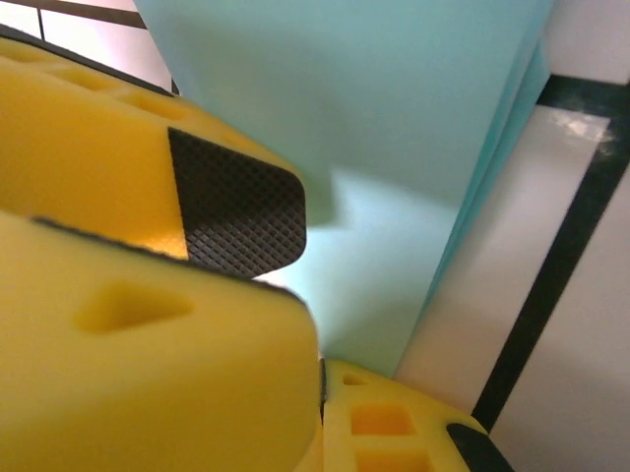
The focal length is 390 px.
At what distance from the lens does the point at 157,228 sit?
0.205 ft

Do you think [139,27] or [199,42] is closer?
[199,42]

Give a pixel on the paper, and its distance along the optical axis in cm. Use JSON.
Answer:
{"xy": [375, 118], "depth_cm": 6.3}

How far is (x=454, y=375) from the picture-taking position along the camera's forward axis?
2.81 inches

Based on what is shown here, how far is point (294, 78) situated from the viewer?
70 millimetres

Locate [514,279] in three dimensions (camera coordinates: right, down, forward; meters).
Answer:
(0.031, 0.006, 0.060)

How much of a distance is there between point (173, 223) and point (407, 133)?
4.0cm

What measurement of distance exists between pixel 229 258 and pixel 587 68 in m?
0.06

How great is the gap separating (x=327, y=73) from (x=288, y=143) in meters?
0.02

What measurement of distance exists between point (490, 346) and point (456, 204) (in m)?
0.03

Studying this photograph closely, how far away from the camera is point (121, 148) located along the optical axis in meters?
0.06

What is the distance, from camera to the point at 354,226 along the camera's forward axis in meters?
0.07

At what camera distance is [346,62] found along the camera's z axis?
62 mm

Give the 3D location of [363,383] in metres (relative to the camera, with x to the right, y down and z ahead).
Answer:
(0.010, 0.029, 0.077)

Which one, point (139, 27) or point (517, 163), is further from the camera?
point (139, 27)

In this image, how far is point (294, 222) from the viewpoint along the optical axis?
0.213 ft

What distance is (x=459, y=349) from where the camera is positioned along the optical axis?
6.9cm
